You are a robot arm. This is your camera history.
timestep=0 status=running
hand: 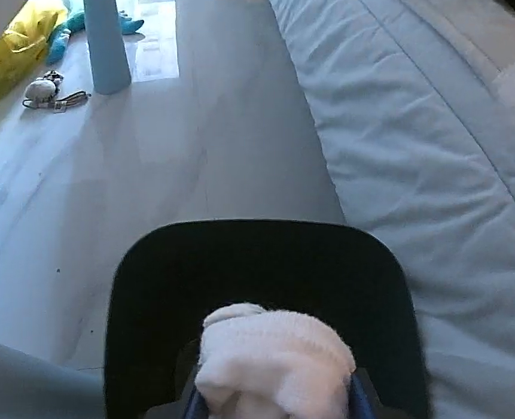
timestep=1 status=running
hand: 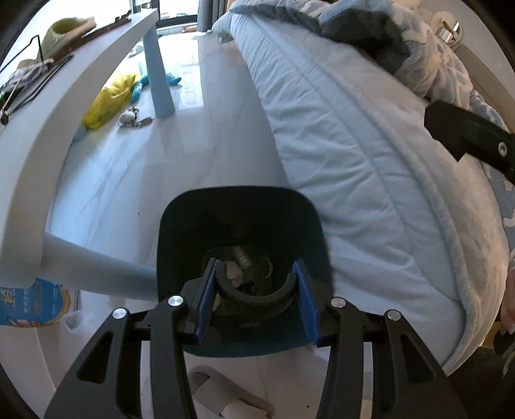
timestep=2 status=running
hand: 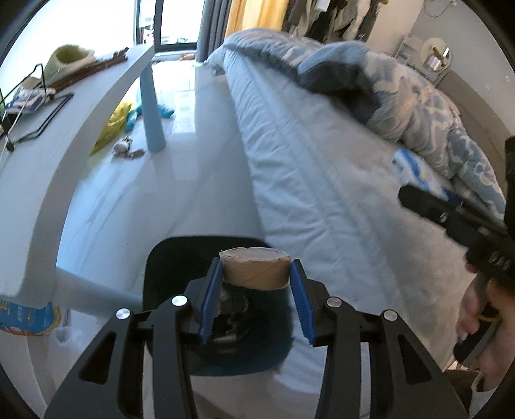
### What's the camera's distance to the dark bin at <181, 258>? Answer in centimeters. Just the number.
32.3

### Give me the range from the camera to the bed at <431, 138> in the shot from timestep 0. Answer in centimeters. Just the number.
26.0

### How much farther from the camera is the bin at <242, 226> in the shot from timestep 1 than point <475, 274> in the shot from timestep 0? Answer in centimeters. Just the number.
18.0

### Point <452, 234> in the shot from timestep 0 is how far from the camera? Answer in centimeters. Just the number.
23.4

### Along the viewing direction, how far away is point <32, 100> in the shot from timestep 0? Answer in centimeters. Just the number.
70.5

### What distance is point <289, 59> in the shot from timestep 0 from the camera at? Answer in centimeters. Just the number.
87.0

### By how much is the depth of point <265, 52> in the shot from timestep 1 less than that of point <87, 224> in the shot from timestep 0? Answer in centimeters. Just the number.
17.0

